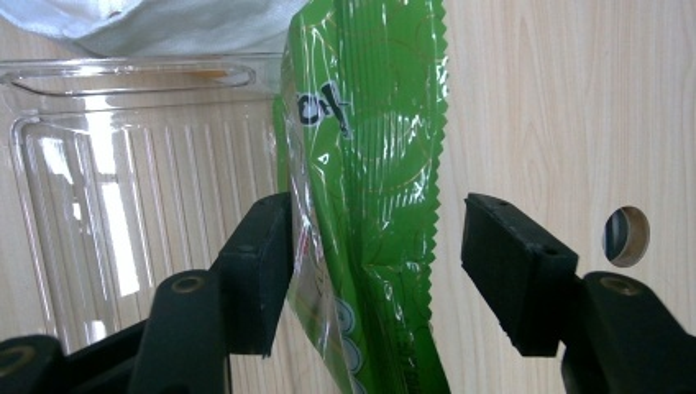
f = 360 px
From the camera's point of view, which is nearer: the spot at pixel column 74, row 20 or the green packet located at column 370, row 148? The green packet located at column 370, row 148
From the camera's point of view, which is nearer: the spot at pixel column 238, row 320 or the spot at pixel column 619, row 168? The spot at pixel column 238, row 320
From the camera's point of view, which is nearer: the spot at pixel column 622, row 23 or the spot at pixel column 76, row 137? The spot at pixel column 76, row 137
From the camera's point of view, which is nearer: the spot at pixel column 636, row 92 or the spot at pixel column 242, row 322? The spot at pixel column 242, row 322
